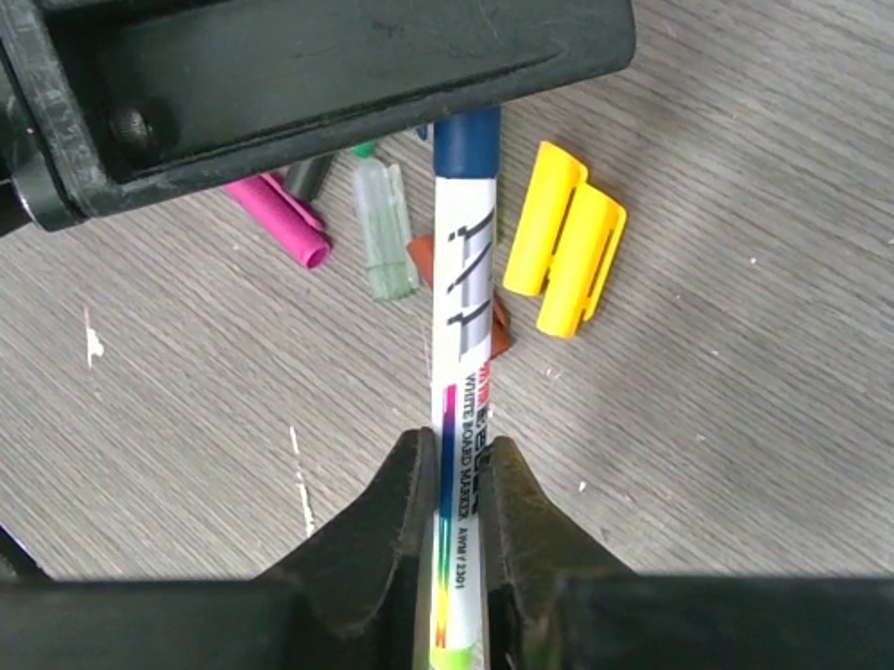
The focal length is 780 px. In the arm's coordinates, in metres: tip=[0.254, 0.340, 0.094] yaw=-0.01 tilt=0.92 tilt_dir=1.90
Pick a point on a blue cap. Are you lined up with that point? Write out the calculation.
Blue cap: pixel (466, 133)
Where the gripper would land, going straight down: (571, 412)
Offset right in the image ≈ 0.013 m (measured in the arm's xy plane; from this camera angle, the point appears left of the landing spot)
Offset up in the image ≈ 0.053 m
Image right, in the arm's axes = (cos(yaw), sin(yaw)) = (cos(-0.01), sin(-0.01)) = (1.000, -0.010)
Image up, in the arm's axes = (-sin(yaw), cos(yaw)) = (0.010, 1.000)
Move = offset right * image right + offset up * image up = 0.013 * (1.000, -0.010) + 0.053 * (0.010, 1.000) = (0.014, 0.053) m
Goal = tip + move = (0.254, 0.340) + (0.014, 0.053) = (0.268, 0.393) m
Distance to move = sqrt(0.014^2 + 0.053^2) = 0.055 m
Lined up (within 0.02 m)? 0.055 >= 0.02, so no
